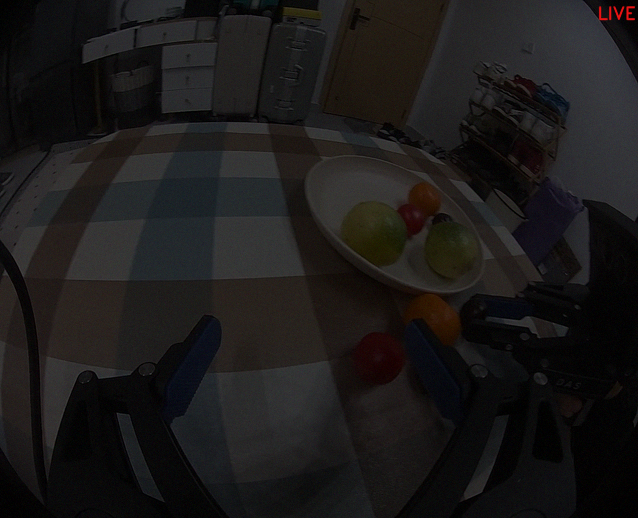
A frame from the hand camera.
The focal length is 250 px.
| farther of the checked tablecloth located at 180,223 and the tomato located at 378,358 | The checked tablecloth |
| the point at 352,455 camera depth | 13 cm |
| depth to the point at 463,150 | 185 cm |
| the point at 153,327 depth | 16 cm |
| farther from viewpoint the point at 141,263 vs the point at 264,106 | The point at 264,106 |
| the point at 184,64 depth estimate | 135 cm |
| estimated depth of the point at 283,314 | 20 cm |
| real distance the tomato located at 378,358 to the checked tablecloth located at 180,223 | 24 cm |
